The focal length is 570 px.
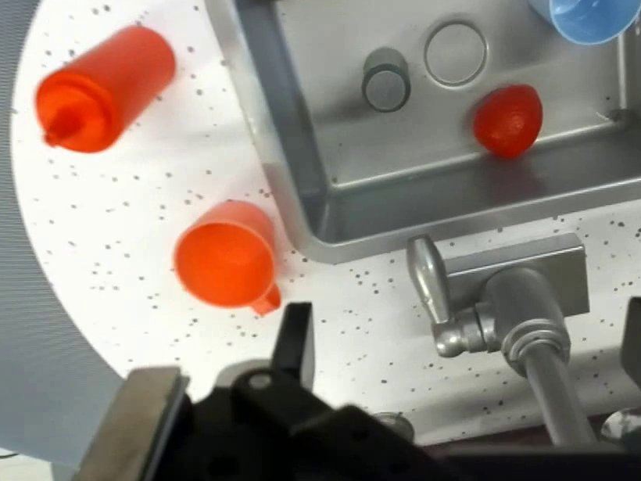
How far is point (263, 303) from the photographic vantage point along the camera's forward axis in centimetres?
37.3

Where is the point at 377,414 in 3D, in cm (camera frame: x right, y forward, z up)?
(4.3, 42.1, -12.9)

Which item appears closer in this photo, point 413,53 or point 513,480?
point 513,480

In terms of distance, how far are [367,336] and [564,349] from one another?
144mm

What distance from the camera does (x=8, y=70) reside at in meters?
0.428

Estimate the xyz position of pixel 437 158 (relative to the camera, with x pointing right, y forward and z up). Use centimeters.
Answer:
(8.3, 40.4, 5.9)

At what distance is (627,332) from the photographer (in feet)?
0.506

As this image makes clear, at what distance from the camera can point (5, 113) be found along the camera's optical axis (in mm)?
443

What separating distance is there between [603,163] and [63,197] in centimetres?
32.6

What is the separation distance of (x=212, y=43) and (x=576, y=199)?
21.6 centimetres

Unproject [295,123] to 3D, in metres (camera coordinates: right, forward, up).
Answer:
(-0.015, 0.362, 0.072)

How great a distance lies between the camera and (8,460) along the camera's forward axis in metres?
0.669

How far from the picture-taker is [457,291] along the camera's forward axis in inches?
13.62

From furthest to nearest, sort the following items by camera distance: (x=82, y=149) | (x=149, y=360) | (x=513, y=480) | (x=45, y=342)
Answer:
(x=45, y=342), (x=149, y=360), (x=82, y=149), (x=513, y=480)

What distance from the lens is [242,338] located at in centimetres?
39.9

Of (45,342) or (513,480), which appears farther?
(45,342)

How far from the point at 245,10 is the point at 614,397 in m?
0.349

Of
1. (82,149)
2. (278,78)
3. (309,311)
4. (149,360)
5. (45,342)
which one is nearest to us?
(309,311)

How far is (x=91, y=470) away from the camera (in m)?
0.091

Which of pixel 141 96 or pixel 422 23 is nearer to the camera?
pixel 141 96

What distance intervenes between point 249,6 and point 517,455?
11.08 inches

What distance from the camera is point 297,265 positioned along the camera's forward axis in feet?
1.217
